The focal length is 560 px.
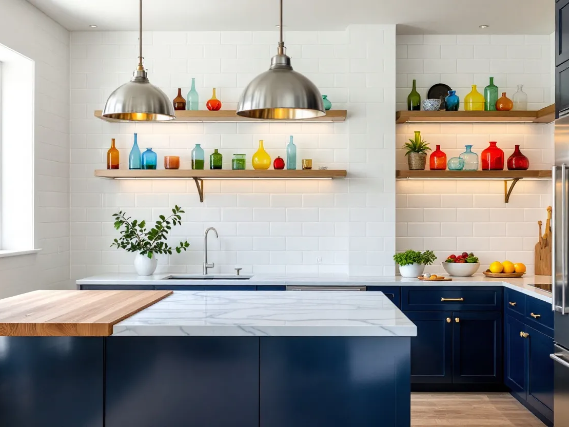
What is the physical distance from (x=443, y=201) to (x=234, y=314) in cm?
301

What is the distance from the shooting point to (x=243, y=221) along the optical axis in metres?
4.94

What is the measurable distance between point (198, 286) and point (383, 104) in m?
2.14

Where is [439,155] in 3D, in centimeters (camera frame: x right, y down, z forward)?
(131, -49, 476)

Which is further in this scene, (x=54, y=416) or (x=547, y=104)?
(x=547, y=104)

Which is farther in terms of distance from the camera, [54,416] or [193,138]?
[193,138]

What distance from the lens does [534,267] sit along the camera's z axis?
16.1 ft

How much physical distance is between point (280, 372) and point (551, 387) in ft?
7.07

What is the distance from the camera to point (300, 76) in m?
2.45

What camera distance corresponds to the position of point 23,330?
219cm

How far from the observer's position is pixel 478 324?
436 centimetres

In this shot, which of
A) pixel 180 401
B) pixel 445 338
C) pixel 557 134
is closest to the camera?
pixel 180 401

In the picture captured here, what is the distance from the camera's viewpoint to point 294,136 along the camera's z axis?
4.90 metres

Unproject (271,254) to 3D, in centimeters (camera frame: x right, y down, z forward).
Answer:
(-12, 36, 494)

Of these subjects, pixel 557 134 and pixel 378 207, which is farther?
pixel 378 207

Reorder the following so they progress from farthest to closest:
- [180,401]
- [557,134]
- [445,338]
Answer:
[445,338], [557,134], [180,401]

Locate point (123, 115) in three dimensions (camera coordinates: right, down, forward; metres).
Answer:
(-0.91, -0.55, 3.17)

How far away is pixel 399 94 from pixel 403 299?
1802 mm

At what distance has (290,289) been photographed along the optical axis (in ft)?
14.4

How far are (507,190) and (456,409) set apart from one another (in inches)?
76.7

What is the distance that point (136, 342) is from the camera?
2.31 m

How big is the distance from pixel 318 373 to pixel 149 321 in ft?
2.39

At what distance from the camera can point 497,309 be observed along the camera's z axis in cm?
436
